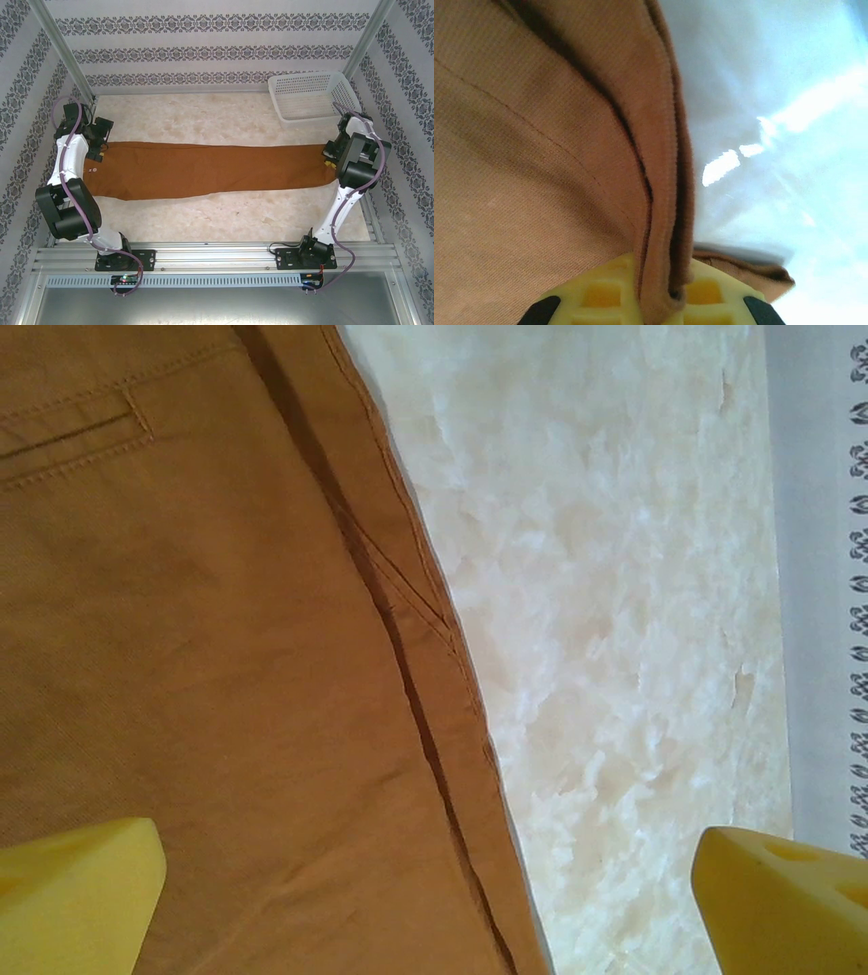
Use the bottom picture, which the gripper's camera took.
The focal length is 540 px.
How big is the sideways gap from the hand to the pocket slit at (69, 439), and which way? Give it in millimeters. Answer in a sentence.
The side offset from the fingertips to the pocket slit at (69, 439) works out to 117 millimeters left.
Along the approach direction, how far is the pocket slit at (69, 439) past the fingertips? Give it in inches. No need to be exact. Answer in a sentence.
The approach-axis offset between the TCP and the pocket slit at (69, 439) is 5 inches.
